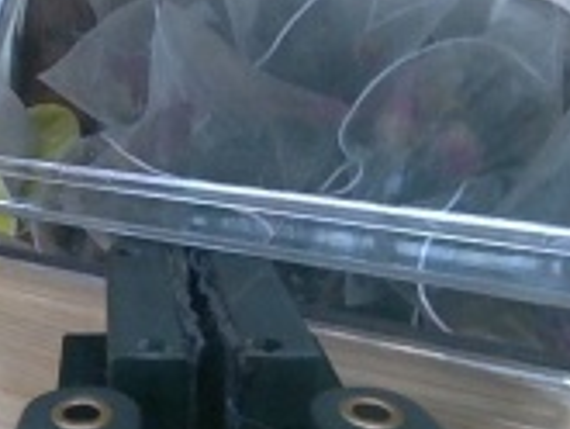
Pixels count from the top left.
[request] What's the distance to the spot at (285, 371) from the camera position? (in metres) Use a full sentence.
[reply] From where the picture was taken, the spot at (285, 371) is about 0.078 metres away.
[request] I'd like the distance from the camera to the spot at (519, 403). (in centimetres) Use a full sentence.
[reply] The range from the camera to the spot at (519, 403) is 19.6 centimetres.
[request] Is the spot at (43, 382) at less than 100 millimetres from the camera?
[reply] nope
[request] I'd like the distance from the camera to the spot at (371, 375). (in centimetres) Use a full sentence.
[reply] Along the camera's viewing axis, the spot at (371, 375) is 20.2 centimetres out.
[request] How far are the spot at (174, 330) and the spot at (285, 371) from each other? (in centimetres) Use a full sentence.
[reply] The segment joining the spot at (174, 330) and the spot at (285, 371) has a length of 1.3 centimetres.
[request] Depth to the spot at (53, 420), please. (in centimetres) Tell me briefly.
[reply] The spot at (53, 420) sits 6.6 centimetres from the camera.
